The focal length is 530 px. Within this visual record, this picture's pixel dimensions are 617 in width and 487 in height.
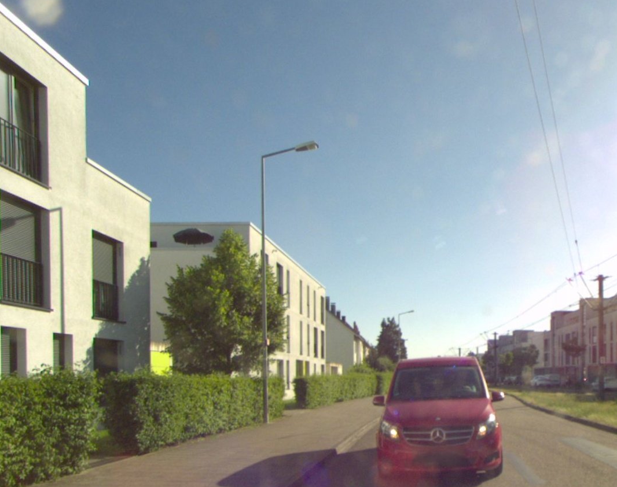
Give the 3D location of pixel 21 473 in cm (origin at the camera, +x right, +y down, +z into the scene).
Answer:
(-365, 303, 739)

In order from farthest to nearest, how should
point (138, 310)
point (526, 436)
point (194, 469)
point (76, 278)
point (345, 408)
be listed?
1. point (345, 408)
2. point (138, 310)
3. point (76, 278)
4. point (526, 436)
5. point (194, 469)

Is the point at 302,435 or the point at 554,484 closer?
the point at 554,484

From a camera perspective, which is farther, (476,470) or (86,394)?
(86,394)

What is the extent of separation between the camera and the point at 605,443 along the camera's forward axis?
9902 millimetres

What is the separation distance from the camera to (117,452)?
389 inches

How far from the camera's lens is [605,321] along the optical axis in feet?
212

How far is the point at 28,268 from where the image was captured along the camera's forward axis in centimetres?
1397

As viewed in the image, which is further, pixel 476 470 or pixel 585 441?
pixel 585 441

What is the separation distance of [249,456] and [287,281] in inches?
945

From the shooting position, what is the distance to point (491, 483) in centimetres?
708

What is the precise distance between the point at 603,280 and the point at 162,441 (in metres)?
25.6

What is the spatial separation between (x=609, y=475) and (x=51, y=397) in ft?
26.7

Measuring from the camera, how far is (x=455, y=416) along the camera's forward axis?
7135 mm

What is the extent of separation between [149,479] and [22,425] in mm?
1876

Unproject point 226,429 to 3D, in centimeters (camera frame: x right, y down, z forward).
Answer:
(-212, 484, 1402)

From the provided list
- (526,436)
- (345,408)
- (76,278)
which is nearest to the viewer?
(526,436)

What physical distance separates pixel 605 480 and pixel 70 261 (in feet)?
43.7

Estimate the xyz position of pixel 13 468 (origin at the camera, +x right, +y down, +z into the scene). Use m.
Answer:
(-3.63, 2.87, 7.21)

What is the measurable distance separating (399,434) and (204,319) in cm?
1117

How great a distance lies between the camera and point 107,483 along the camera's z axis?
8.05 metres

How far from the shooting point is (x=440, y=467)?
6.62 meters

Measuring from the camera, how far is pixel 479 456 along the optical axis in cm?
685
